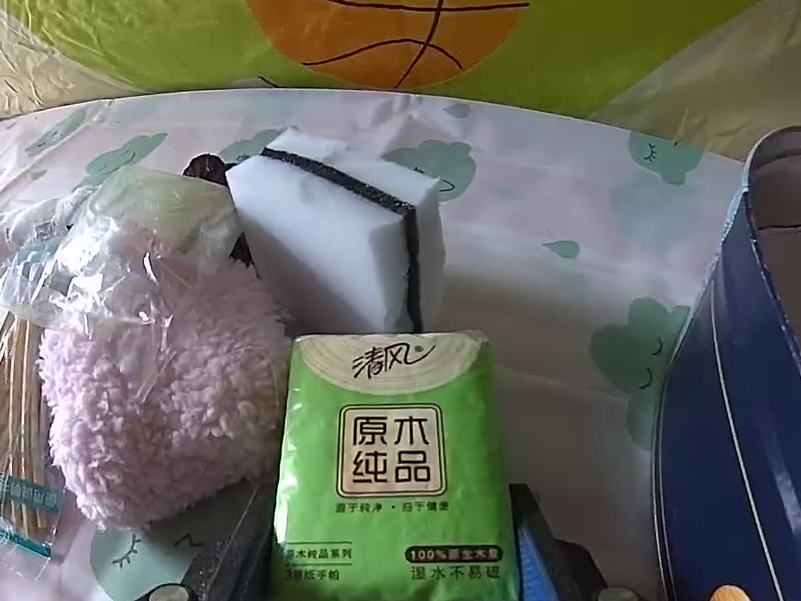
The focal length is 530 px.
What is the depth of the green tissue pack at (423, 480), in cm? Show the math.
True size ≈ 4.7 cm
Endpoints: (279, 483), (506, 479)
Apparent size = sqrt((506 - 279)^2 + (483 - 479)^2) = 227 px
Distance = focal length * true size / apparent size = 530 * 4.7 / 227 = 11.0 cm
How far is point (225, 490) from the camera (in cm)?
13.4
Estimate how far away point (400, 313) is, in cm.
14.0
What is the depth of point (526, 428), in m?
0.145
